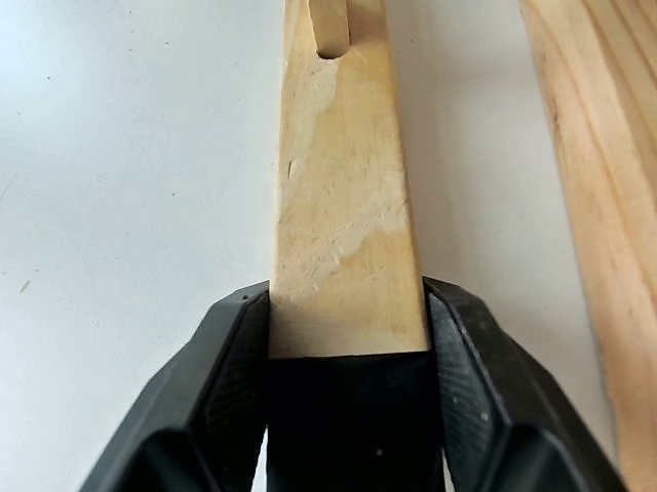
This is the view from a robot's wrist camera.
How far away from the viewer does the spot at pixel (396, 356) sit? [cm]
7.5
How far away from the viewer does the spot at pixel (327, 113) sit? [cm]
9.6
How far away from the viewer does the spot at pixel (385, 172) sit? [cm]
8.9
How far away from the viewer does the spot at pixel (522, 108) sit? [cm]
12.5
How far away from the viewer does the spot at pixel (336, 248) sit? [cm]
8.4
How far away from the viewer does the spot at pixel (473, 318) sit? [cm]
6.7
